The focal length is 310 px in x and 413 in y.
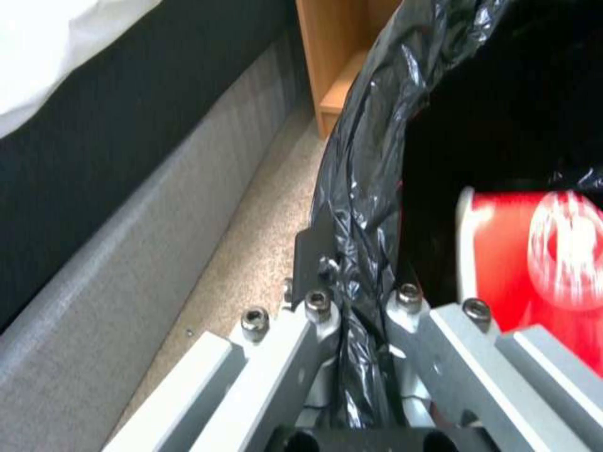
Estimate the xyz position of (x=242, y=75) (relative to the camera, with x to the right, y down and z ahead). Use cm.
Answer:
(-11.9, -22.8, 60.6)

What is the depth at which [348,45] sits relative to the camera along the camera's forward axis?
0.74m

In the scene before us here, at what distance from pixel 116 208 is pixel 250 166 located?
1.070 ft

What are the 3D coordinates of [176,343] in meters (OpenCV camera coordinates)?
(-0.216, 0.148, 0.521)

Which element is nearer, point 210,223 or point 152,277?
point 152,277

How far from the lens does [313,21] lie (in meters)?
0.61

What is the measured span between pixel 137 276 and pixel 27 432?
0.18 meters

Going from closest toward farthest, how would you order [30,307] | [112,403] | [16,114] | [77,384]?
[16,114]
[30,307]
[77,384]
[112,403]

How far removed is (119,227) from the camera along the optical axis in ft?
1.35

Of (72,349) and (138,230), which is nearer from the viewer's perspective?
(72,349)

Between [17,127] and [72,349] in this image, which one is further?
[72,349]

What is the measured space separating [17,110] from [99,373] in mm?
271

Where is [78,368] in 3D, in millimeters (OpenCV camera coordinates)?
(-291, 136, 391)

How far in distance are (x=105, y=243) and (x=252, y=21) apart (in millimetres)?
375

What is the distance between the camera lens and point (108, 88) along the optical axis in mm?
363

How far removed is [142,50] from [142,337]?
31.7 cm

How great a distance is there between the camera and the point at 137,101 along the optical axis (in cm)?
39.9

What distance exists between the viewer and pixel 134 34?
37.3 cm

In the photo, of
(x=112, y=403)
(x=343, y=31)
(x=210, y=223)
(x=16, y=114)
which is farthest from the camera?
(x=343, y=31)

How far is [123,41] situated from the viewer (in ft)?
1.19

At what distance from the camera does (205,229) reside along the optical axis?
1.888 feet

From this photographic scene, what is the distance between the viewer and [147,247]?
0.45m
